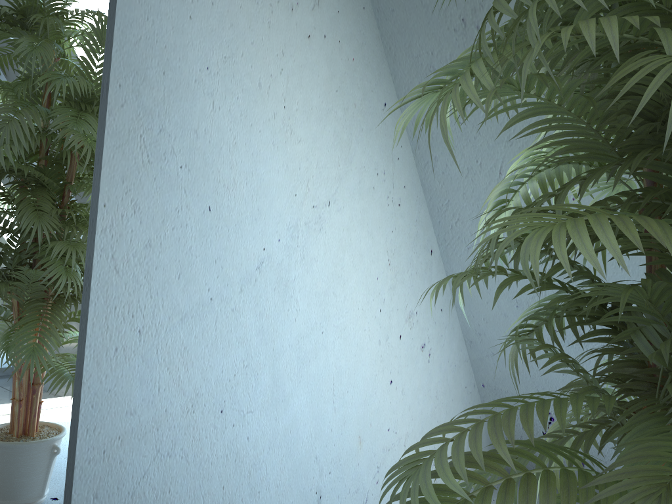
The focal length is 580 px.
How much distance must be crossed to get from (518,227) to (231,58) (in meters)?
1.09

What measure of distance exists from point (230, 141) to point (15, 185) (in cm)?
53

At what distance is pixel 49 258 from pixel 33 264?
1.3 inches

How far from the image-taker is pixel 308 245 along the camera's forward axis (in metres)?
1.73

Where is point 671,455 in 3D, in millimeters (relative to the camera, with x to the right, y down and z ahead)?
(336, 204, 583)

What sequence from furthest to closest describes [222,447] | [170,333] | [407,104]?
[407,104]
[222,447]
[170,333]

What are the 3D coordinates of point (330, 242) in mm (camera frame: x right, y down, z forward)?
(-17, -30, 1806)

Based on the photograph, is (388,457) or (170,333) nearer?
(170,333)

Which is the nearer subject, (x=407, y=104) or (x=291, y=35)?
(x=291, y=35)

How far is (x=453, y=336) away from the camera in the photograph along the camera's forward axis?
247 centimetres

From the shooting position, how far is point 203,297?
144 cm

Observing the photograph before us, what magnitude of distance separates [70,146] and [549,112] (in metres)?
0.91

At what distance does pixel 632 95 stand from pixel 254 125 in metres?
0.98

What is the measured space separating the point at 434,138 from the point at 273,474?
1.23m

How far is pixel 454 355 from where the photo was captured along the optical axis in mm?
2479

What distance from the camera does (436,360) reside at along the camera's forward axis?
7.73 feet

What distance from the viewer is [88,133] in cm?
121

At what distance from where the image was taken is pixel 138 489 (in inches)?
51.9

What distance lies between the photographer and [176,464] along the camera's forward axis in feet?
4.58

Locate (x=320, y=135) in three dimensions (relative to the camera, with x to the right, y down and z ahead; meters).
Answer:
(-0.05, -0.35, 1.75)

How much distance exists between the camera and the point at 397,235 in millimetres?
2095

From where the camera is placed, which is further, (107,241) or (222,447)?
(222,447)

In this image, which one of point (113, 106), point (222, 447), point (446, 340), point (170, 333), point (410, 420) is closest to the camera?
point (113, 106)
